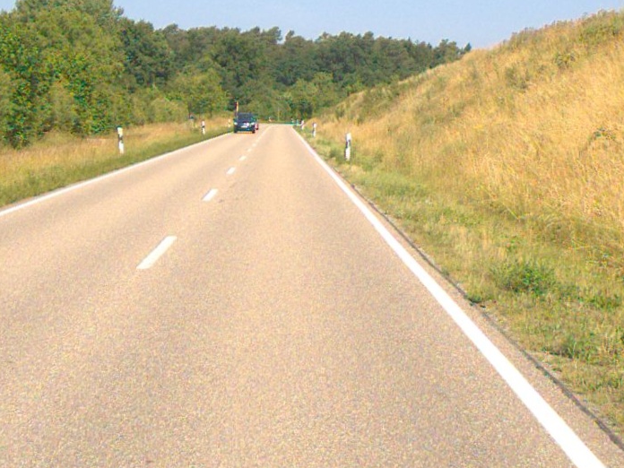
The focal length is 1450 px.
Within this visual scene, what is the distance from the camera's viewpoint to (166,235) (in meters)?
18.6

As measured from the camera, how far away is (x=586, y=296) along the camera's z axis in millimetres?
12373

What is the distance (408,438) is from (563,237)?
11.9 meters

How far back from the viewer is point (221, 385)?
836 centimetres

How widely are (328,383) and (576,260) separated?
22.8ft

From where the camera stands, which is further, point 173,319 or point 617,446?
point 173,319

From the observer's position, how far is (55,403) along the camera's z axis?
302 inches

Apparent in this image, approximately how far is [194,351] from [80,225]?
10.7 m

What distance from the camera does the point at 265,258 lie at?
1567 centimetres

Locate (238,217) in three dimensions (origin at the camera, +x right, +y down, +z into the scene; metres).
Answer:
(-1.13, -0.24, 22.18)

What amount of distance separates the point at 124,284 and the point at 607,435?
6734mm

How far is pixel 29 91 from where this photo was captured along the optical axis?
229 ft

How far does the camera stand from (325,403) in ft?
26.0

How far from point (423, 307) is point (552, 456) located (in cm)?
508

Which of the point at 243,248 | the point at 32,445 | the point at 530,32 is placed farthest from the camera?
the point at 530,32

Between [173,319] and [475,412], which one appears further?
[173,319]

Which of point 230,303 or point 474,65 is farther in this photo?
point 474,65

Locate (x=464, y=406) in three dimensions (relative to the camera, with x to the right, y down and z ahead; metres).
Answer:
(0.81, 0.87, 7.80)

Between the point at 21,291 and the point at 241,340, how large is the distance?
320cm

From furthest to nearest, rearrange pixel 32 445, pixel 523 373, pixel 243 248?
pixel 243 248, pixel 523 373, pixel 32 445

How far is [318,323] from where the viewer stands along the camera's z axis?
10812 millimetres

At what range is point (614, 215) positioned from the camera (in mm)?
15914

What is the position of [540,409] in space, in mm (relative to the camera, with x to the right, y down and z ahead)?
(1206, 877, 7732)
